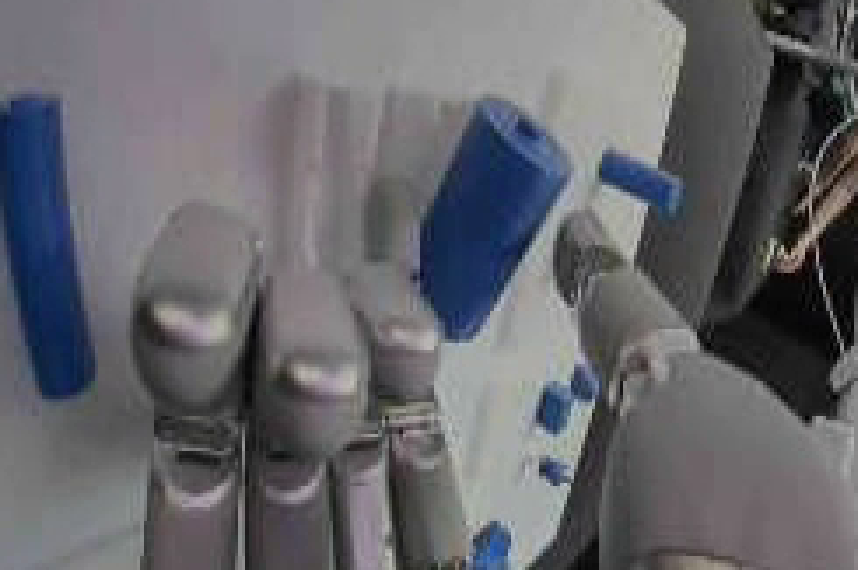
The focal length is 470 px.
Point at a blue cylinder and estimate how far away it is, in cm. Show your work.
Location: (492, 204)
Edge pixels: (435, 200), (529, 247)
Size in pixels = sqrt((529 - 435)^2 + (247 - 200)^2) = 105 px
True size: about 3.1 cm
Distance = focal length * true size / size in pixels = 470 * 3.1 / 105 = 13.9 cm
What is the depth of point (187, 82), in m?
0.09
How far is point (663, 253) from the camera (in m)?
0.40
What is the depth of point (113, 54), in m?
0.07
